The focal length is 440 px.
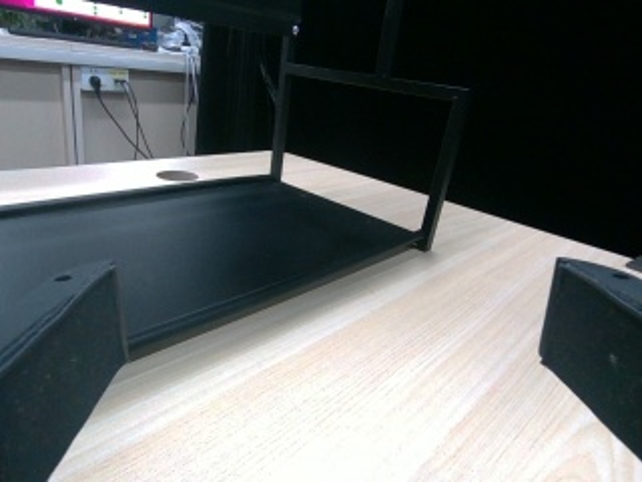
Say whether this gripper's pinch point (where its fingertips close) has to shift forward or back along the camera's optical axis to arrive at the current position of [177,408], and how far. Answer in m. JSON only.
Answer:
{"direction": "forward", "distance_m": 0.082}

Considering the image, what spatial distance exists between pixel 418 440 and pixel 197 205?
29.4cm

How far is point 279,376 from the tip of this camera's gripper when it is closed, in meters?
0.132

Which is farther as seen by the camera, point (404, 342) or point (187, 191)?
point (187, 191)

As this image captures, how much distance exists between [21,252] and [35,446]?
0.888 ft

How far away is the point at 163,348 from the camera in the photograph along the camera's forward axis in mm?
231

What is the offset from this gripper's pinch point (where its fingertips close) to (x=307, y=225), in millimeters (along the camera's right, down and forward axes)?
(-16, -22, 298)

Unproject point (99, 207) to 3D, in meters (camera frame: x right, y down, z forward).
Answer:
(-0.189, -0.028, 0.361)

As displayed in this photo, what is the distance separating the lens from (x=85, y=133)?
152.4 cm

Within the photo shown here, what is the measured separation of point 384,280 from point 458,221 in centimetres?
21.8

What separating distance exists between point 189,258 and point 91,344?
0.791 ft

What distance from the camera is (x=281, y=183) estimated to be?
0.525 m

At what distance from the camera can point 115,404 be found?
0.626ft

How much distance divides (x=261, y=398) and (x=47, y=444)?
0.152m

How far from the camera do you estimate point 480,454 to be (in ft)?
0.657

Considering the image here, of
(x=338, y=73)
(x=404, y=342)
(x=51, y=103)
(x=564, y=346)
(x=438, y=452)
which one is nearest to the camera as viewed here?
(x=564, y=346)

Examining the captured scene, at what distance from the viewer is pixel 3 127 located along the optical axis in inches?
52.05

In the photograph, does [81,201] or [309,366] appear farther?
[81,201]

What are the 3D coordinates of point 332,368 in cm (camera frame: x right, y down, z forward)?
(0.6, 7.0, 24.0)

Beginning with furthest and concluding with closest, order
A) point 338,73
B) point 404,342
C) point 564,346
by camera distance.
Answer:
point 338,73, point 404,342, point 564,346

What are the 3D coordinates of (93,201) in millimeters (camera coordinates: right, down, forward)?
(-193, -33, 358)

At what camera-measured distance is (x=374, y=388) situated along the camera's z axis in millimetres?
231

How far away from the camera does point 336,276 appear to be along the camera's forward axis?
33.2 centimetres

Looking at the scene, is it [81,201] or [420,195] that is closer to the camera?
[81,201]

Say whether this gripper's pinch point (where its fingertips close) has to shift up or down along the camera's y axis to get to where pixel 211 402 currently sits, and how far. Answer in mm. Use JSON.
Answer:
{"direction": "down", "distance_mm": 69}

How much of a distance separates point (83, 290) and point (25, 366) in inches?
0.74

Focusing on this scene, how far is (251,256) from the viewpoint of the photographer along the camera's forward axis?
33.1cm
